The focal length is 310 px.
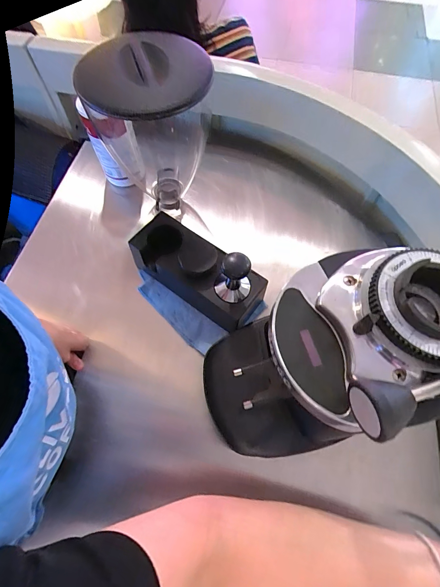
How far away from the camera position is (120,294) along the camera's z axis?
622 millimetres

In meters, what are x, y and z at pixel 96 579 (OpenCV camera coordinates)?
(-0.083, 0.192, 0.211)

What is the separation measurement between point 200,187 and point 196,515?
0.61 m

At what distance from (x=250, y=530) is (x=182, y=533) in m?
0.07

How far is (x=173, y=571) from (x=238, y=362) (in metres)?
0.27

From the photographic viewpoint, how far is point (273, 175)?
30.35 inches

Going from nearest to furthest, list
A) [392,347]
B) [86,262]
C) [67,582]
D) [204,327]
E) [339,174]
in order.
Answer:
[67,582], [392,347], [204,327], [86,262], [339,174]

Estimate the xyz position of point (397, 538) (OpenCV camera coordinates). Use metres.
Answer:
(0.177, 0.244, 0.313)

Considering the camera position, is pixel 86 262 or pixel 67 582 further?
pixel 86 262

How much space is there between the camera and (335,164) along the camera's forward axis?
0.71m

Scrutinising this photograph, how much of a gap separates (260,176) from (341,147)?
0.20 metres

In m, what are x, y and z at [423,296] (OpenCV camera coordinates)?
(0.202, 0.003, 0.311)

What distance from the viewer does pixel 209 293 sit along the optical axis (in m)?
0.52

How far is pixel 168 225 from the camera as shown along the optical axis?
1.839ft

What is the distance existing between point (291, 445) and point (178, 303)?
11.80 inches

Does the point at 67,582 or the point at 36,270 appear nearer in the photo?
the point at 67,582

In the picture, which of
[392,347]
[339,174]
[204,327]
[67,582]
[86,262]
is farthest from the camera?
[339,174]

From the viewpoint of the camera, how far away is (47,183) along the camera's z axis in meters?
0.78

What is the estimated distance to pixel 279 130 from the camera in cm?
74.1

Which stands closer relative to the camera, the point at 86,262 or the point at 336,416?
the point at 336,416

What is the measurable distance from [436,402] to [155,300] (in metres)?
0.45

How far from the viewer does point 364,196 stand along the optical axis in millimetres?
727

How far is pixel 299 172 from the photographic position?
80.1cm
